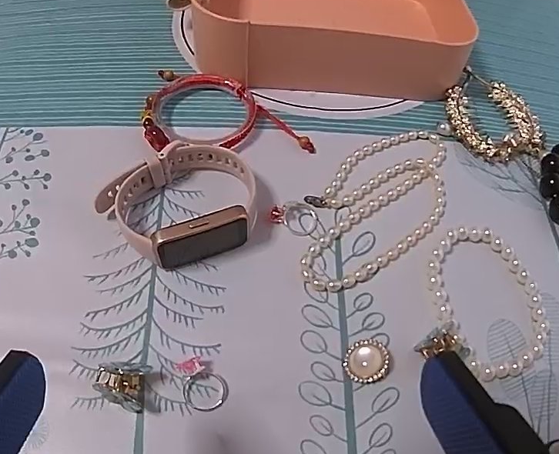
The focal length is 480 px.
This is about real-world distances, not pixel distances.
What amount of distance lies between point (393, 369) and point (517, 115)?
19.3 cm

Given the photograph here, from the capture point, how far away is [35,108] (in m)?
0.257

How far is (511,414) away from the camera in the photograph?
83mm

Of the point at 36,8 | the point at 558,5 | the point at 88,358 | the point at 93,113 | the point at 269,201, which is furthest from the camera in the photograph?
the point at 558,5

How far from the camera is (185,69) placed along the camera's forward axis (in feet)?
0.924

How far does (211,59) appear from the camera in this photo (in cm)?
26.3

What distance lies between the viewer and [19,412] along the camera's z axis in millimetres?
90

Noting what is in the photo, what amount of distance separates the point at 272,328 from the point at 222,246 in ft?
0.140

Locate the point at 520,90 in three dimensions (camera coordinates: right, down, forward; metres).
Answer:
(0.176, -0.096, 0.301)

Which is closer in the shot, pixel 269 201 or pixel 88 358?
pixel 88 358

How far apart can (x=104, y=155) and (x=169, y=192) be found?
0.151 ft

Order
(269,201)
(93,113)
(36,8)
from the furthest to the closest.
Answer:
1. (36,8)
2. (93,113)
3. (269,201)

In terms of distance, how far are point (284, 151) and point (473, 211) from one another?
0.108m

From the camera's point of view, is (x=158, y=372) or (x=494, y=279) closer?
(x=158, y=372)

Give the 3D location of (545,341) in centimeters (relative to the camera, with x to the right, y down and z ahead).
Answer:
(13.3, 5.7, 20.4)

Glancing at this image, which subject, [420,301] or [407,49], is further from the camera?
[407,49]

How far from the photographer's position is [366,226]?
230mm

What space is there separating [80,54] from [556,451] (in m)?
0.326

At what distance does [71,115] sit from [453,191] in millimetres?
222

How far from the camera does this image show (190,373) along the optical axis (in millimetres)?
186

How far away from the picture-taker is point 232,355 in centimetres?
19.2

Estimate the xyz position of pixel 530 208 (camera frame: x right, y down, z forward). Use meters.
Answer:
(0.145, -0.010, 0.246)

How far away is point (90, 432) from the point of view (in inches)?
6.63
